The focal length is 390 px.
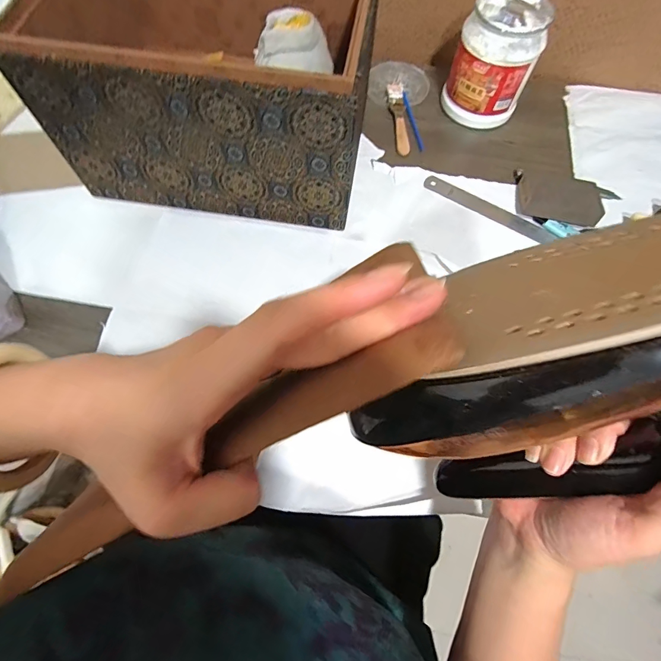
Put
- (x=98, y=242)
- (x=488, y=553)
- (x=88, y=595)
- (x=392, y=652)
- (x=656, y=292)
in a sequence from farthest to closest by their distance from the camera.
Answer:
1. (x=98, y=242)
2. (x=488, y=553)
3. (x=392, y=652)
4. (x=88, y=595)
5. (x=656, y=292)

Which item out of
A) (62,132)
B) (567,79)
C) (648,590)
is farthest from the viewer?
(648,590)

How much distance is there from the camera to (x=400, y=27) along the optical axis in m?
0.671

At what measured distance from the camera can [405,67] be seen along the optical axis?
66.2cm

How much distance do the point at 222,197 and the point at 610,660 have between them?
1.485 m

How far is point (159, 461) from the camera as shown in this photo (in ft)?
0.495

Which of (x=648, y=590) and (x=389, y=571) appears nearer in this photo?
(x=389, y=571)

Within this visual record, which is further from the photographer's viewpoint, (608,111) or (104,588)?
(608,111)

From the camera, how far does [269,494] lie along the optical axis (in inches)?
15.18

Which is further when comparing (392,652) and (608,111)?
(608,111)

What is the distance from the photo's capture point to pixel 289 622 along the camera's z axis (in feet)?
0.773

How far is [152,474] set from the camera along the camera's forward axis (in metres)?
0.151

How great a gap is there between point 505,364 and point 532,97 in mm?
697

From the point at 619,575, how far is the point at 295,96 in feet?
4.590

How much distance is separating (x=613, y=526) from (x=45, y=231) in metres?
0.686

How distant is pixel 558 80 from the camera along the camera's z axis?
2.204 feet

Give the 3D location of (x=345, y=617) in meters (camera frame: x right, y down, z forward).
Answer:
(0.010, 0.183, 0.250)

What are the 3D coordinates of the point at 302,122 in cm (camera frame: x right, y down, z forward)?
(-2.8, -20.6, 38.9)

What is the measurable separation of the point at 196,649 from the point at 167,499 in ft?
0.373

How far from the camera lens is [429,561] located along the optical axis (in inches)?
21.22

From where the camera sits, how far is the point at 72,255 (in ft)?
1.865

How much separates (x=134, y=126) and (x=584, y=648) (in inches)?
63.45

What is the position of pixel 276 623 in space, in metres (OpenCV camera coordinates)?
(-0.032, 0.174, 0.233)
